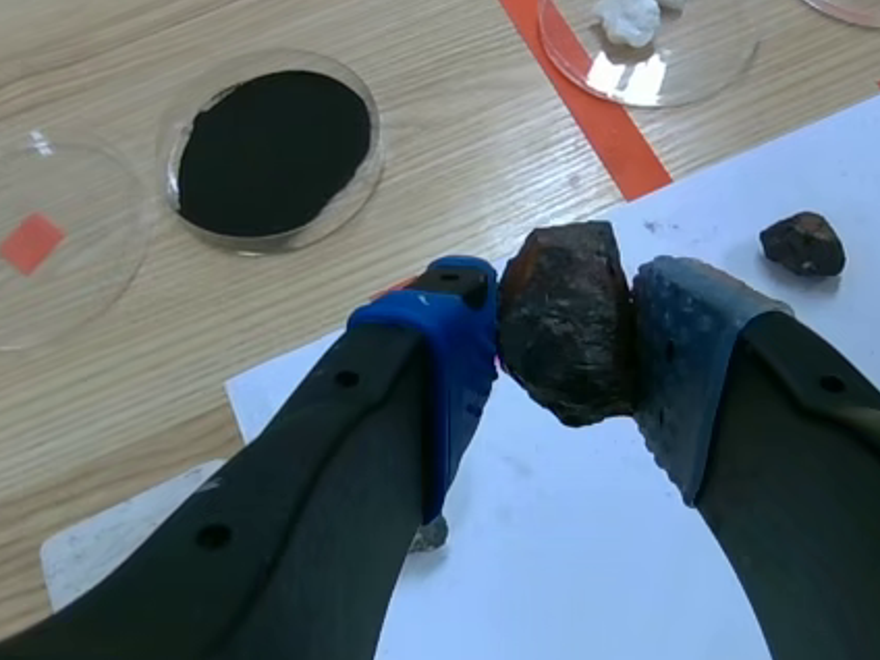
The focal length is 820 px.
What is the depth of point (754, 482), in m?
0.108
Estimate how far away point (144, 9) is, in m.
0.360
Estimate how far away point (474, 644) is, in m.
0.243
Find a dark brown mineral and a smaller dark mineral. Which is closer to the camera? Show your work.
Dark brown mineral: at (569, 293), depth ≈ 13.3 cm
Smaller dark mineral: at (800, 241), depth ≈ 27.5 cm
Comparison: 13.3 < 27.5
Closer to the camera: dark brown mineral
